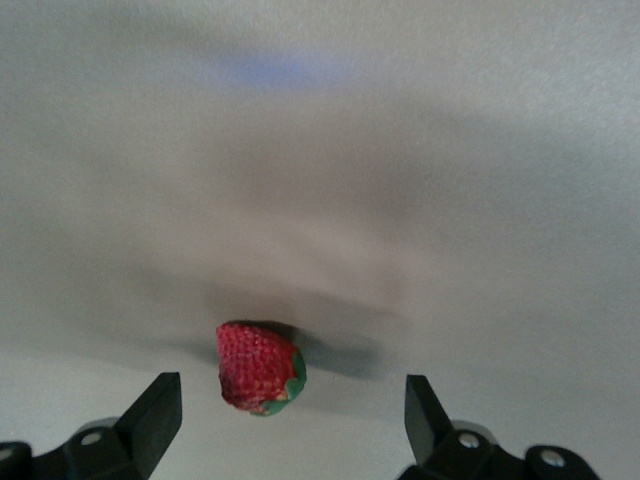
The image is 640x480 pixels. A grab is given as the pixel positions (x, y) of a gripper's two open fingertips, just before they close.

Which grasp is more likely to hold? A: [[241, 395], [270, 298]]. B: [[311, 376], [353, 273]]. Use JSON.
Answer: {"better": "A", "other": "finger_hits_object"}

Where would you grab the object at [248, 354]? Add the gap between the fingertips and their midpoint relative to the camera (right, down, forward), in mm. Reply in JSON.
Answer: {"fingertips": [[204, 325], [317, 373]], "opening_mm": 50, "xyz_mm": [-24, 44, 156]}

